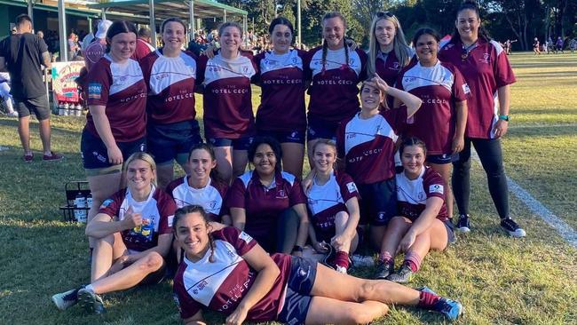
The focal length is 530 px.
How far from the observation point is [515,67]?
27.8 m

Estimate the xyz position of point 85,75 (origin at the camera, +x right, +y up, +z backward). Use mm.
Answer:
(-1711, 737, -4488)

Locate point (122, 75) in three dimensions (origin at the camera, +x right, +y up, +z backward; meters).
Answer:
(-1.31, 0.68, -4.20)

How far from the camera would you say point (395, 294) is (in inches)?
131

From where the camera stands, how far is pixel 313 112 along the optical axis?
4945mm

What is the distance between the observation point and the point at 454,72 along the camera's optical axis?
14.6 feet

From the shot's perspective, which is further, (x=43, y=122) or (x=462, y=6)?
(x=43, y=122)

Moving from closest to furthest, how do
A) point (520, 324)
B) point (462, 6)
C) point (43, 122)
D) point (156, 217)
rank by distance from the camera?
point (520, 324) < point (156, 217) < point (462, 6) < point (43, 122)

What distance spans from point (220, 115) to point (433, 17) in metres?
59.9

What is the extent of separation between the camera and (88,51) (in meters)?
5.28

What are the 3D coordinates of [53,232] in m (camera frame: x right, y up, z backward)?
(-2.22, -0.66, -5.03)

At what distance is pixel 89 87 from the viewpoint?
4074 millimetres

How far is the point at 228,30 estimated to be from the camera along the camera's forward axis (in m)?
4.57

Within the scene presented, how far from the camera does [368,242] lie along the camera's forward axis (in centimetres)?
462

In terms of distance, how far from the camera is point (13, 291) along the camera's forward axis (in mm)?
3785

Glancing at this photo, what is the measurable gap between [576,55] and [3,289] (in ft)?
145

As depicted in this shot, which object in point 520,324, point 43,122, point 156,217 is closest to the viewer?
point 520,324

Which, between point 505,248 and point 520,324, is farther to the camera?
point 505,248

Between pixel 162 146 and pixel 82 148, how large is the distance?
25.9 inches

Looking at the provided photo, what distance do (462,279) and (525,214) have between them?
1818 mm

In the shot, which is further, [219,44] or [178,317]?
[219,44]

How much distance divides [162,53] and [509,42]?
5517 cm

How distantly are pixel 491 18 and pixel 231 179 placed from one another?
63068mm
